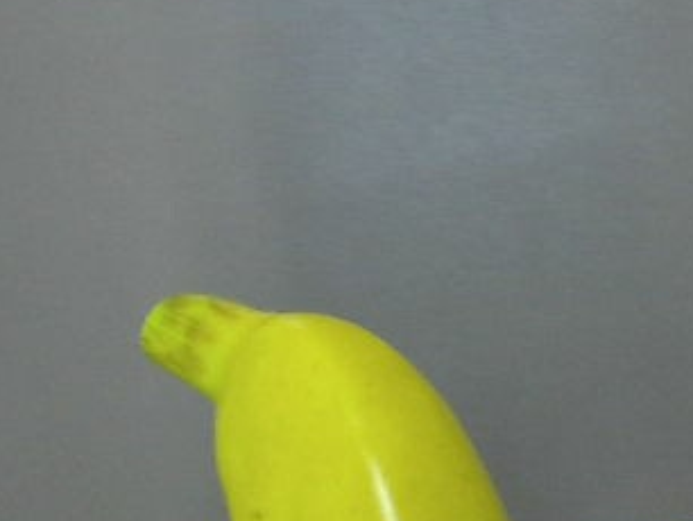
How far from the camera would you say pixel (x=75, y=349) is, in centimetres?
44.2 centimetres
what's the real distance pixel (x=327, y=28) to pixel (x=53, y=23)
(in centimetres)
13.3 centimetres
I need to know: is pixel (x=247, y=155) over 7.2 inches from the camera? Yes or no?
Yes
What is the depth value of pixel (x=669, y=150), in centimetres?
42.0 centimetres
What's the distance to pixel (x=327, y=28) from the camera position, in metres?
0.459 metres
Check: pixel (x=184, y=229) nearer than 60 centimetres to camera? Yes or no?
Yes
